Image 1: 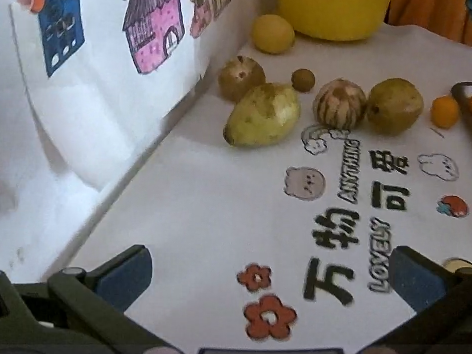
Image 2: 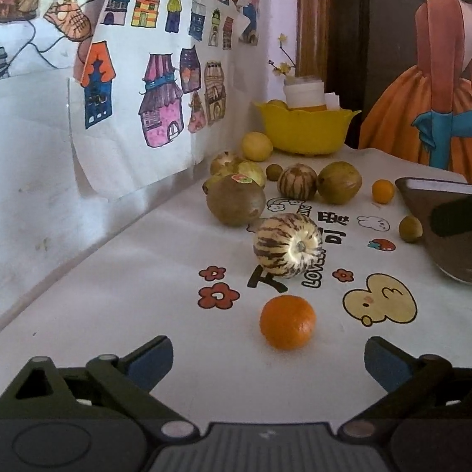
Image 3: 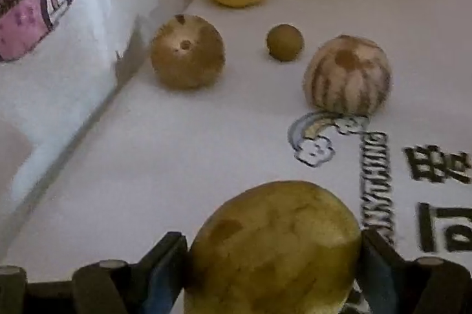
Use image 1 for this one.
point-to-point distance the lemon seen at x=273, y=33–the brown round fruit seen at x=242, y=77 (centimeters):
14
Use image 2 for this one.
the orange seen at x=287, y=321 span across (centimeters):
3
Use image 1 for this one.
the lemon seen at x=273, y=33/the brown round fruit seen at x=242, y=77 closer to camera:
brown round fruit
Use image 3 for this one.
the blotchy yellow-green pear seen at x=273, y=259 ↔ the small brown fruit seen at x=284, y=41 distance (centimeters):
24
